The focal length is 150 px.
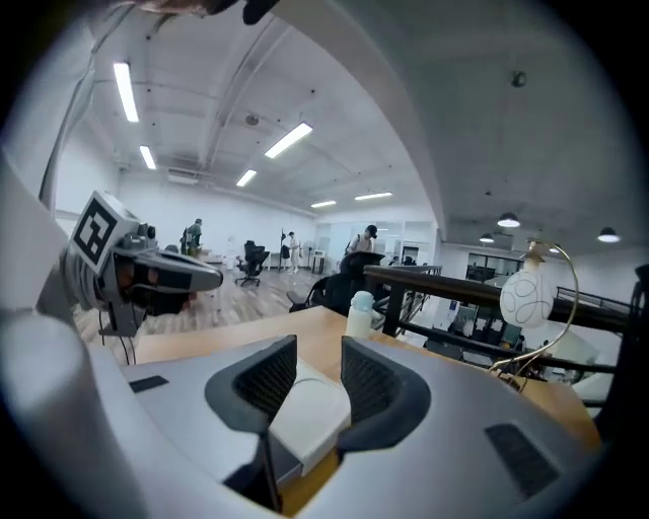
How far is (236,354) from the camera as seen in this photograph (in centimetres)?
6.8

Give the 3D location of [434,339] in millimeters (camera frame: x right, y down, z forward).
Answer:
(481, 327, 520)

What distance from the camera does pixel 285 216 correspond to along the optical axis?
18.843ft

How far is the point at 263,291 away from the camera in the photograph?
131.30 inches

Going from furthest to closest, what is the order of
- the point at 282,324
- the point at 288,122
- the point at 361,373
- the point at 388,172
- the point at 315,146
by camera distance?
the point at 388,172 → the point at 315,146 → the point at 288,122 → the point at 282,324 → the point at 361,373

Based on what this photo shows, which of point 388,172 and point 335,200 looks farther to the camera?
point 335,200

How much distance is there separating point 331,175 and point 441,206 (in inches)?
131.65

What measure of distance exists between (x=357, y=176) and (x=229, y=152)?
3758 mm

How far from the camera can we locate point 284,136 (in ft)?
6.595

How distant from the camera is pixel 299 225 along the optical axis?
6.065 meters

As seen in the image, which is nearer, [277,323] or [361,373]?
[361,373]

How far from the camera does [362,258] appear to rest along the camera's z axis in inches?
35.49

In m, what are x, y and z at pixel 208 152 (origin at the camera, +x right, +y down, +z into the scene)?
(-2.800, -2.728, 2.808)

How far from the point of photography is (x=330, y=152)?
3.376 meters

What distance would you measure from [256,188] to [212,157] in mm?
1920

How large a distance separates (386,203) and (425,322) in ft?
13.174

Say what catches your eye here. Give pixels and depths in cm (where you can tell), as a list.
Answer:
- bottle (360, 315): 48.0 cm
- lid (309, 411)
- lamp (527, 295)

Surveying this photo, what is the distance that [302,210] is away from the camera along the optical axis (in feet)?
19.789
